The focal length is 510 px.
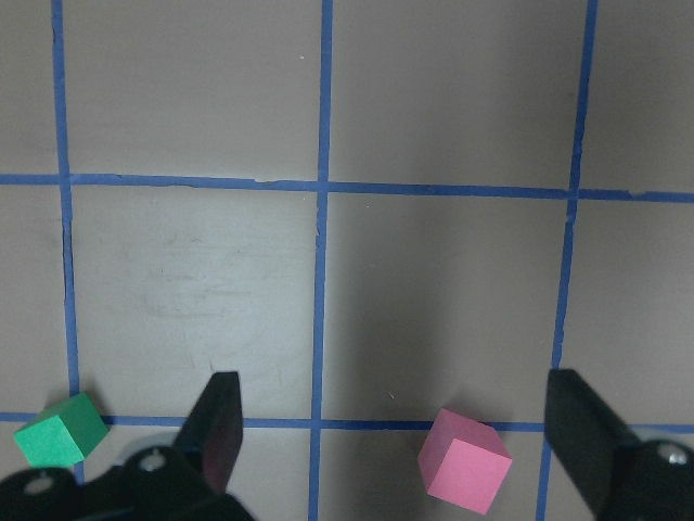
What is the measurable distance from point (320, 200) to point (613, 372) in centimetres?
34.0

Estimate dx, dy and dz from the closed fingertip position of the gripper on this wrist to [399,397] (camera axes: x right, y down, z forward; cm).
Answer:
(3.2, 10.1, 34.8)

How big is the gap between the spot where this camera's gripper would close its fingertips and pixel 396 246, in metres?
0.33

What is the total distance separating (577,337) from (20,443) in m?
0.53

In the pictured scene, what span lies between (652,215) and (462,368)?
0.771ft

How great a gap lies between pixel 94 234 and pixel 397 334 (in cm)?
30.2

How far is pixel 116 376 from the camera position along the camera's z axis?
49.6 cm

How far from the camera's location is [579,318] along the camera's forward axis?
0.50 metres

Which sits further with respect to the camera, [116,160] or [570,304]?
[570,304]

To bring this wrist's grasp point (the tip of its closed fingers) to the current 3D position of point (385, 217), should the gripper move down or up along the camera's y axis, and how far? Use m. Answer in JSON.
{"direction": "up", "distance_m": 0.077}

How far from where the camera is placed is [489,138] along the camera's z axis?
0.47 meters

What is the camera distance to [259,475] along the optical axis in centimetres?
51.6

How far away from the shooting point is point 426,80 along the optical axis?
46.2 cm

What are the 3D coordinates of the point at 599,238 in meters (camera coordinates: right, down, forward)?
(0.235, -0.020, 0.489)

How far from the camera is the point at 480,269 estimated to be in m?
0.49

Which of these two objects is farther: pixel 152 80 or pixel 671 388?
pixel 671 388

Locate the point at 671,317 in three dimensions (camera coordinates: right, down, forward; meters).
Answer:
(0.315, 0.059, 0.504)

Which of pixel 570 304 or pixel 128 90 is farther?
pixel 570 304

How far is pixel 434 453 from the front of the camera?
47.9cm

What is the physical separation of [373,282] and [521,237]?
14.8 cm

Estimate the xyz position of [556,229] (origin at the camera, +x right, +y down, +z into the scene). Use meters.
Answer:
(0.193, -0.028, 0.486)

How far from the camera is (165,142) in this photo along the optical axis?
0.46 metres

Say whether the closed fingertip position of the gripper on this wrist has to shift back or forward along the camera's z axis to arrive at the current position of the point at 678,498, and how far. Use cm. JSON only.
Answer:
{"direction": "back", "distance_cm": 7.4}

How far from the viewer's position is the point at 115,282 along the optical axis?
482 mm

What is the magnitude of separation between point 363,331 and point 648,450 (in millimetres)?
399
